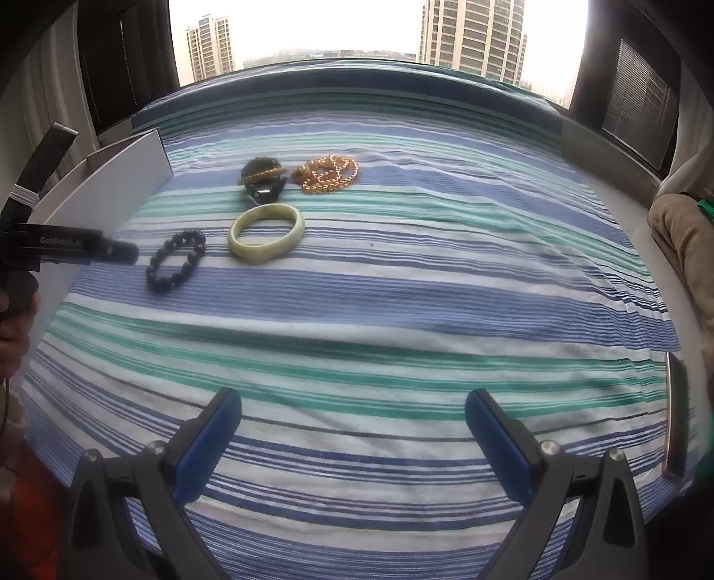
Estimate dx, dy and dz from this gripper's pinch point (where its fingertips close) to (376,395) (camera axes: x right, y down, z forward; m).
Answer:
(0.013, 0.021, 0.038)

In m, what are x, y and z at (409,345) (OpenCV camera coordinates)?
(0.038, 0.028, 0.187)

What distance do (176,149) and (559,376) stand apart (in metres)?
0.77

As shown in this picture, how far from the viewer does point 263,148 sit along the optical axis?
15.85 inches

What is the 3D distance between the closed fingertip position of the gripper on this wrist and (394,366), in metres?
0.06

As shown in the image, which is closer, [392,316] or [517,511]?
[517,511]

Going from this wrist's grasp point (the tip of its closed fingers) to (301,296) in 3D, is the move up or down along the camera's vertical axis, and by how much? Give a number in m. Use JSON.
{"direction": "up", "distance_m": 0.043}

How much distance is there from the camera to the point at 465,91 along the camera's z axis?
45.5 centimetres

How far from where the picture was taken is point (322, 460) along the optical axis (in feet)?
0.47

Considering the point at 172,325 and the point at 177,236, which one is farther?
the point at 177,236

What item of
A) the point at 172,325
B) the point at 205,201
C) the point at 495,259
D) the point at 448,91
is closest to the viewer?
the point at 172,325

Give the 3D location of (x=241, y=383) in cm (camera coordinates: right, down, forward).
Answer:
(-7.6, 5.3, 16.9)

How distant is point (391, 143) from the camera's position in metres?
0.40

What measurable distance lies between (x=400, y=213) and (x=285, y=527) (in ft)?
0.95

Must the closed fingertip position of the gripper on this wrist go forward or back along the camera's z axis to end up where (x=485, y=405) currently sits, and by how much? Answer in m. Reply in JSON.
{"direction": "back", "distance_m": 0.036}

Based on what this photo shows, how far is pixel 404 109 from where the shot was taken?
50.8cm

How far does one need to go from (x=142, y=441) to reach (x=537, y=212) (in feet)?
1.62

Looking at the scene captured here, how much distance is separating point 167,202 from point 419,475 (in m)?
0.44

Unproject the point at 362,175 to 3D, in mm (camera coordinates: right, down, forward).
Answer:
(11, -170, 331)

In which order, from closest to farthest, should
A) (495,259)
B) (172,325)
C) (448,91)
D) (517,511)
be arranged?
(517,511) → (172,325) → (495,259) → (448,91)

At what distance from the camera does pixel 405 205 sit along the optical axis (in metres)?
0.29

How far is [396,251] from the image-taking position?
24.4 cm

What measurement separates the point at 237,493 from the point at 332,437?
0.07m

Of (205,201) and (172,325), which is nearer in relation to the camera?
(172,325)

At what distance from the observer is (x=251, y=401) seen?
0.530 ft

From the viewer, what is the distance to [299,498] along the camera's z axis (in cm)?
12.7

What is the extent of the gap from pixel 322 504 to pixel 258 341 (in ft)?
0.39
